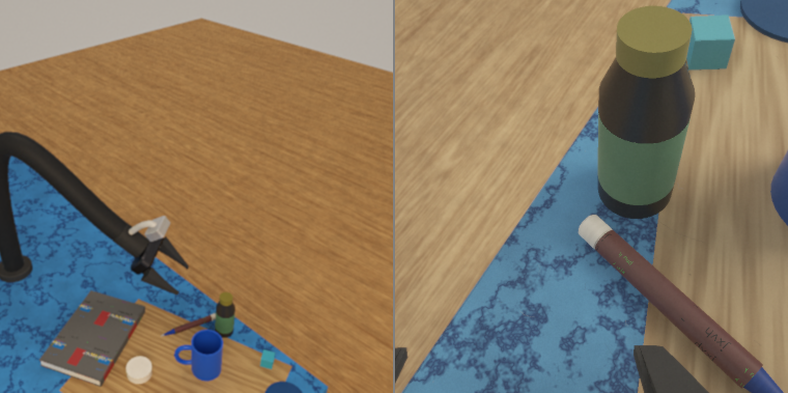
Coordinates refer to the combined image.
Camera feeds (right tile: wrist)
Operator: From the wrist cam's point of view, where is the bottle relative to the gripper's aim, horizontally and vertically?
A) right: 5.1 centimeters, down: 7.0 centimeters B) left: 5.1 centimeters, up: 7.0 centimeters C) right: 5.1 centimeters, up: 7.0 centimeters D) left: 5.1 centimeters, down: 7.0 centimeters
Robot: C
Operator: How much lateral travel brings the tool tip in line with the marker?
A) left: 7.7 centimeters B) right: 7.7 centimeters
Robot: B
Operator: Project the fingertip-to-bottle vector onto the approach axis: how long is it?
A) 4.8 centimeters B) 6.9 centimeters
Robot: B
Operator: How far ahead of your fingertips is the marker, counting only the way the gripper faces?
A) 3.5 centimeters B) 6.2 centimeters C) 11.0 centimeters D) 2.0 centimeters
Robot: B
Operator: As the gripper's camera sees it, which way, up or down, to aim at the cube?
A) down B) up
Robot: B
